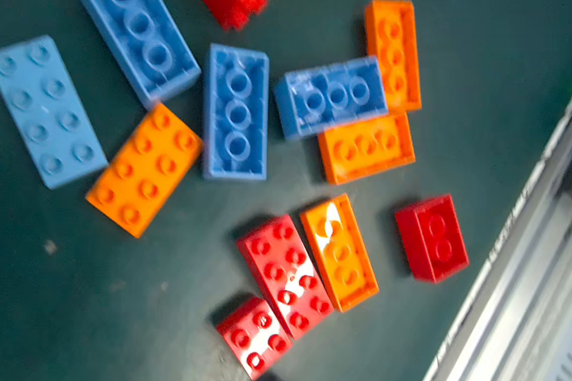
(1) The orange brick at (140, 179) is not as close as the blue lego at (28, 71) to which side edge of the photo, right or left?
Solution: Left
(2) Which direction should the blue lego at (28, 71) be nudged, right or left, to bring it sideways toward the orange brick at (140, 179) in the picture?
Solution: Right
